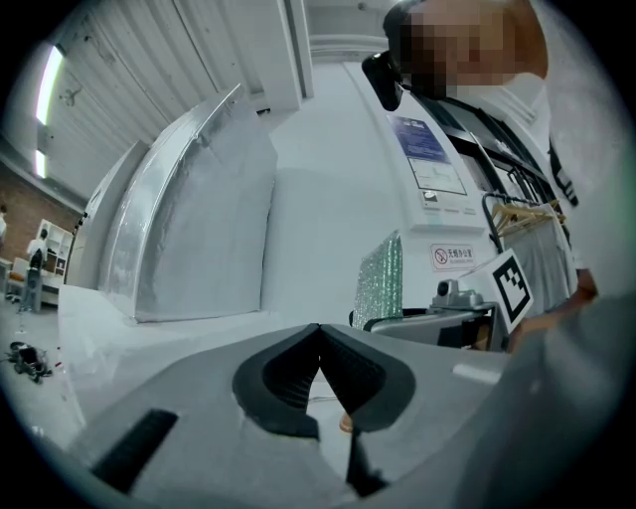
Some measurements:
### The spot at pixel x=393, y=192 to the spot at pixel x=437, y=218, how far, in centimeters? Format: JSON
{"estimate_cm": 22}

### What is the direct line distance between the spot at pixel x=442, y=159 and the spot at pixel x=320, y=329, in centimeters? Format: JSON
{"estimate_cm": 102}

### In terms of distance to the camera, which is greater: the spot at pixel x=442, y=159 or the spot at pixel x=320, y=329? Format: JSON
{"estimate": "spot at pixel x=442, y=159"}

